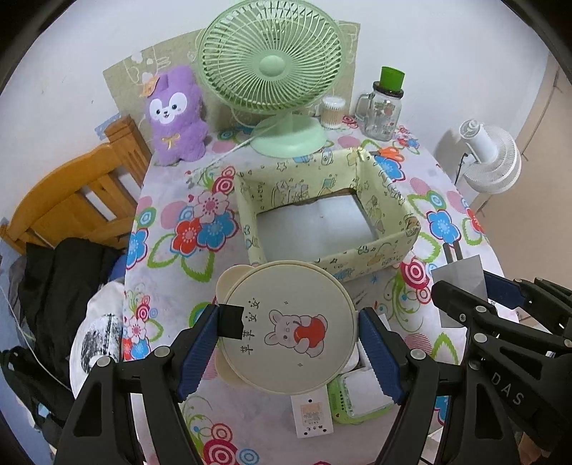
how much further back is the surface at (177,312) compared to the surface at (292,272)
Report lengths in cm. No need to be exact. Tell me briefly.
by 17 cm
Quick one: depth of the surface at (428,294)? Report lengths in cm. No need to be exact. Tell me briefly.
About 29 cm.
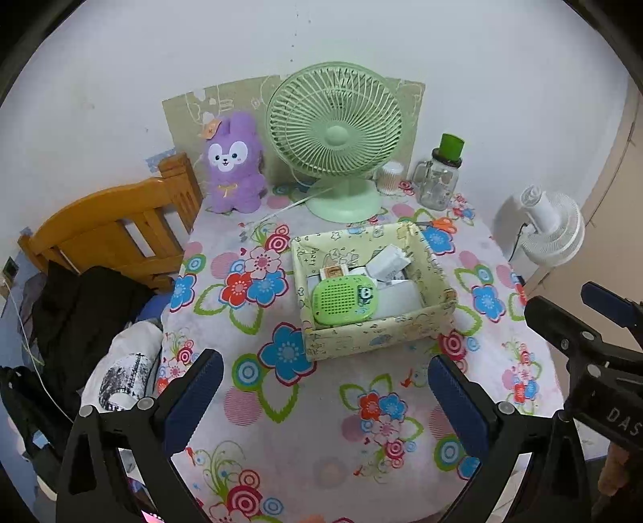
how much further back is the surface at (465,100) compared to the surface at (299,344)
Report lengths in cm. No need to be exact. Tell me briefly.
by 7 cm
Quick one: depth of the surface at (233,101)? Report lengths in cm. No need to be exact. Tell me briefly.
About 41 cm.
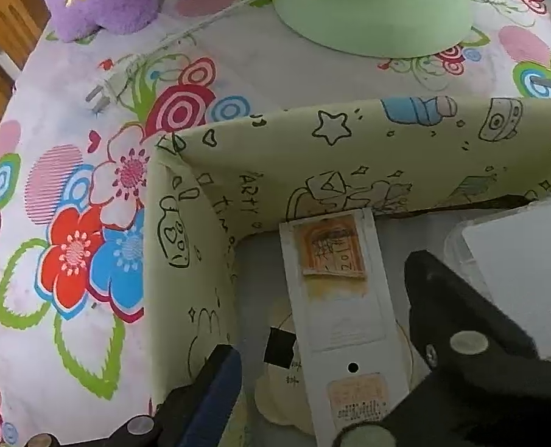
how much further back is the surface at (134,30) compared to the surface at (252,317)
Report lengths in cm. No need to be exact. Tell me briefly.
by 11 cm
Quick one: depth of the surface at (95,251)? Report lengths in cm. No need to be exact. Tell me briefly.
About 23 cm.
